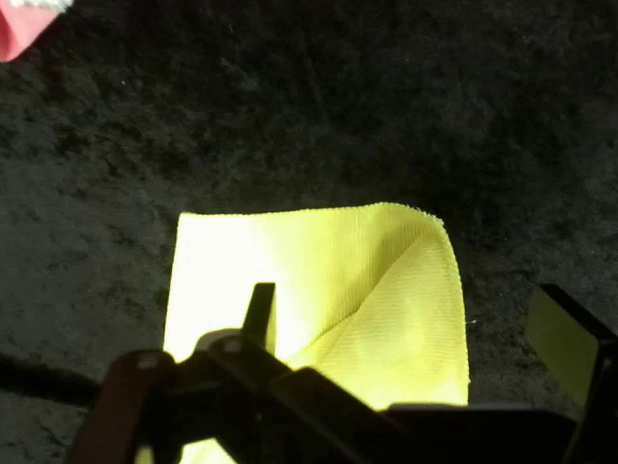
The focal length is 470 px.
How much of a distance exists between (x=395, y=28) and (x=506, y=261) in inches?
4.97

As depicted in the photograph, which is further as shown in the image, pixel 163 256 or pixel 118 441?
pixel 163 256

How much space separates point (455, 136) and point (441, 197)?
30 millimetres

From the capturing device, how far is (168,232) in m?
0.245

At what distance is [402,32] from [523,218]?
10.7 cm

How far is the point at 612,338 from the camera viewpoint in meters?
0.124

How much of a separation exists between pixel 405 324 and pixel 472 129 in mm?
98

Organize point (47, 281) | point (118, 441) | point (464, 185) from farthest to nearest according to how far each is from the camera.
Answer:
point (47, 281), point (464, 185), point (118, 441)

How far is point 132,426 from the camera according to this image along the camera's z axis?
0.287 feet

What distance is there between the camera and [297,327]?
0.235 meters

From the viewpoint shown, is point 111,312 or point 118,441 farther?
point 111,312

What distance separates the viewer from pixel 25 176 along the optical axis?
243mm

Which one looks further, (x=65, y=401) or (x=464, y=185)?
(x=65, y=401)

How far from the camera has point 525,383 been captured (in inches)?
10.02

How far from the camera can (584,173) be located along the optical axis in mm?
225

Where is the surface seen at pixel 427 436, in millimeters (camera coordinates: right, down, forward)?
(21, 37, 84)

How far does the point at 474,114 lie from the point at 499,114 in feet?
0.039

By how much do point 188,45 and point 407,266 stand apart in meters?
0.144

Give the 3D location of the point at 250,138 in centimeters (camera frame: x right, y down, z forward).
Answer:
(-2.8, -4.5, 23.1)

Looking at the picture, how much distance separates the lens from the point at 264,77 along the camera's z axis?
0.224 m

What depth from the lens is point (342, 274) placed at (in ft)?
0.755

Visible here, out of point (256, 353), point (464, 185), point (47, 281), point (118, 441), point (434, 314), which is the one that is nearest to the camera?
point (118, 441)

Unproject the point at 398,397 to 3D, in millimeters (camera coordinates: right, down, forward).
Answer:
(41, 75, 213)
